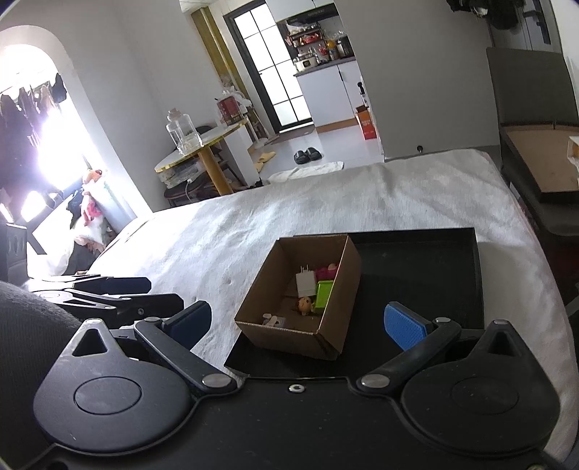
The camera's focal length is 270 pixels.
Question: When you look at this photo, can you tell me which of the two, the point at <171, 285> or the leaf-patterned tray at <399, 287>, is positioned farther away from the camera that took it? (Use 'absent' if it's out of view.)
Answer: absent

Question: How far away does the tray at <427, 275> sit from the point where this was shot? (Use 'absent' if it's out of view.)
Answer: 42.0 cm

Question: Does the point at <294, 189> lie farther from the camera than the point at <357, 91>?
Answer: nope

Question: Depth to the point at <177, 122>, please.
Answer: 98.6 cm

